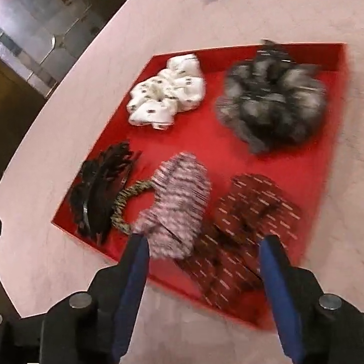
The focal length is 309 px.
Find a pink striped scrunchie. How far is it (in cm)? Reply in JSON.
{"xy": [178, 207], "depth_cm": 19.4}
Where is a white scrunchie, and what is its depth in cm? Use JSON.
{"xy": [168, 92], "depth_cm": 32.4}
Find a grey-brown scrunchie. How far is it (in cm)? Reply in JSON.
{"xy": [271, 107], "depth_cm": 22.4}
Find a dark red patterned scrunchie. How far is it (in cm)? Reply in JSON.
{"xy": [243, 242], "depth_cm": 19.2}
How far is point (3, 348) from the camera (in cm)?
5.4
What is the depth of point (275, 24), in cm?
35.2
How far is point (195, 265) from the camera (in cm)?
19.6
